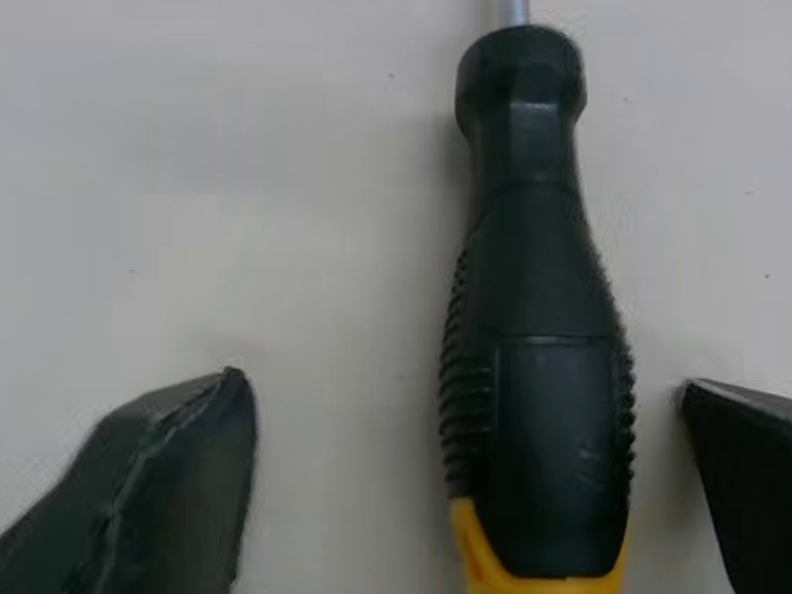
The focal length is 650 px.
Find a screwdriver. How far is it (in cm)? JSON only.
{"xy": [534, 430], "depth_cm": 8.0}
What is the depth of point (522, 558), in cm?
7.9
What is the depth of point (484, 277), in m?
0.089
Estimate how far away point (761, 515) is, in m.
0.077
